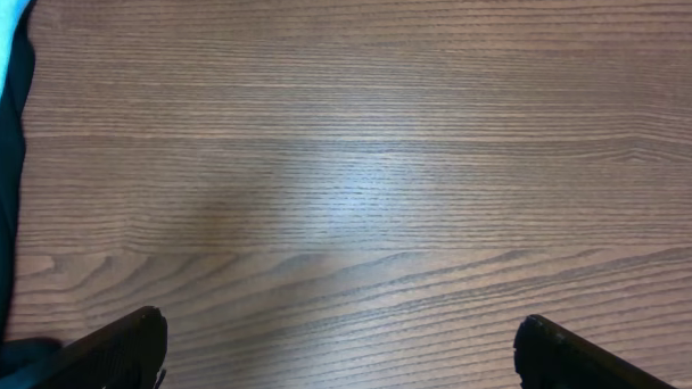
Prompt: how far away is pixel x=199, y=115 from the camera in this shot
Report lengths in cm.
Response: About 28.7 centimetres

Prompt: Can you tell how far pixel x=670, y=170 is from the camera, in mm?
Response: About 344 millimetres

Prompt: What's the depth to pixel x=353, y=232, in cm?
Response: About 29.9 centimetres

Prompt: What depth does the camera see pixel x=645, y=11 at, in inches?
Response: About 13.7 inches

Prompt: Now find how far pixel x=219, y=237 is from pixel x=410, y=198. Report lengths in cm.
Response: About 15.6 centimetres

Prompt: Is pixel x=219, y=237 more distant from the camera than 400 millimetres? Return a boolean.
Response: False

